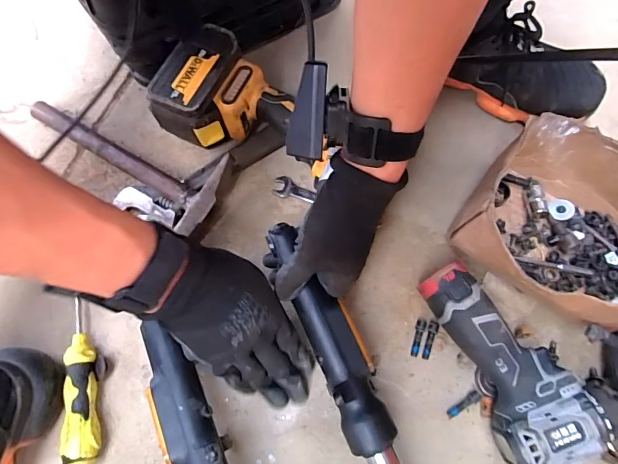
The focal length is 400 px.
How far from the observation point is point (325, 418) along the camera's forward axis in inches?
15.15

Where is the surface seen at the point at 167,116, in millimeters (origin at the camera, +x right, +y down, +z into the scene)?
(-154, -127, 450)

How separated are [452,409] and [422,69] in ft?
1.036

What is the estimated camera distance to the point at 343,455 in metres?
0.374

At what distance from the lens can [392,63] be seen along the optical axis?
9.64 inches

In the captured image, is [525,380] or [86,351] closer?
[525,380]

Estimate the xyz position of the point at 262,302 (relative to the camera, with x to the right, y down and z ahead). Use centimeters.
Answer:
(-3.9, 5.9, 33.8)

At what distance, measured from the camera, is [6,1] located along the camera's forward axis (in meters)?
0.557

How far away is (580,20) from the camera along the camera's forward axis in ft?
1.808

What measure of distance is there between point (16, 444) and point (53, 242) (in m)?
0.261

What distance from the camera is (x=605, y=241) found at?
16.45 inches

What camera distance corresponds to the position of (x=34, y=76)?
570mm

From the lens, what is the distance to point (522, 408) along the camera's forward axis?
13.47 inches

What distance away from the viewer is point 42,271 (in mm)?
225

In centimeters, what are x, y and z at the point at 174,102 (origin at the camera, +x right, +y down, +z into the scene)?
(-14.0, -13.6, 43.1)

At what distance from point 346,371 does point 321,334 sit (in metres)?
0.038

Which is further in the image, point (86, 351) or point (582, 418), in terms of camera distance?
point (86, 351)

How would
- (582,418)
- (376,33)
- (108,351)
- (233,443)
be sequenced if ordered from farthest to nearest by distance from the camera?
1. (108,351)
2. (233,443)
3. (582,418)
4. (376,33)

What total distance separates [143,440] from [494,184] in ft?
1.347

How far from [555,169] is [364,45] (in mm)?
310

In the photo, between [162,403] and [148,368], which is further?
[148,368]

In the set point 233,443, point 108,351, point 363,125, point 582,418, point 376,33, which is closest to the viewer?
point 376,33

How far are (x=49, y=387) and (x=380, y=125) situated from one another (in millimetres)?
385
